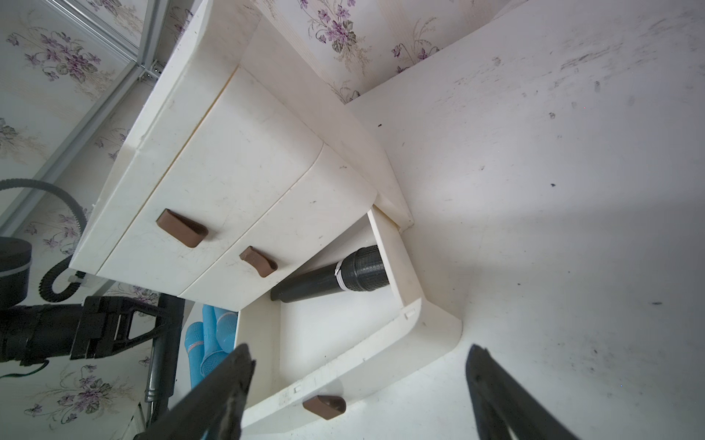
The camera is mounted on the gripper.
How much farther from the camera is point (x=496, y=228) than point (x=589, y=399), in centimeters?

8.4 centimeters more distance.

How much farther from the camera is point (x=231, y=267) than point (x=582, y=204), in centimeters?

6.9 centimeters more distance.

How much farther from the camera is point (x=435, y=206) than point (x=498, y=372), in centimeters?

22.0 centimeters more distance.

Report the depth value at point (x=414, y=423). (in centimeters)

Maybe 21.3 centimeters.

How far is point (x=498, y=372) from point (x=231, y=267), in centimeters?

About 26.5 centimeters apart.

